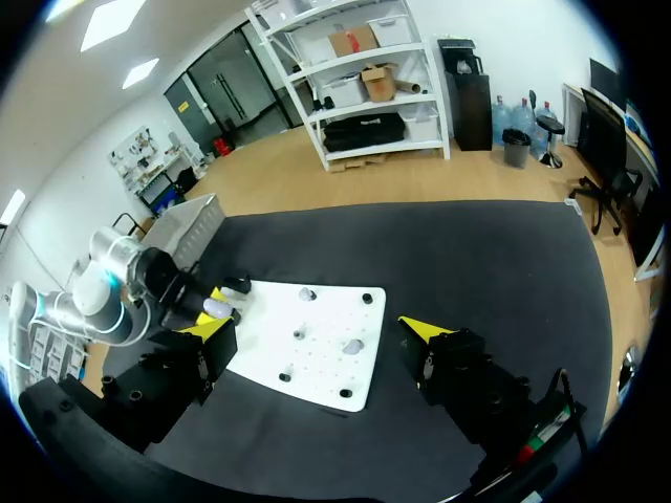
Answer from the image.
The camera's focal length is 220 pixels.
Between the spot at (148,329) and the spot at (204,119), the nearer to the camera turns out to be the spot at (148,329).
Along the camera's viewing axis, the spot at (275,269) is thirty-nine centimetres out.
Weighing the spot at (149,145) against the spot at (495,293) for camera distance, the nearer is the spot at (495,293).
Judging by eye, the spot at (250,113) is three hundred seventy centimetres from the camera.
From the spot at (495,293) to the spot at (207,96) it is five hundred twenty-seven centimetres.
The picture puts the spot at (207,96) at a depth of three hundred forty-six centimetres.
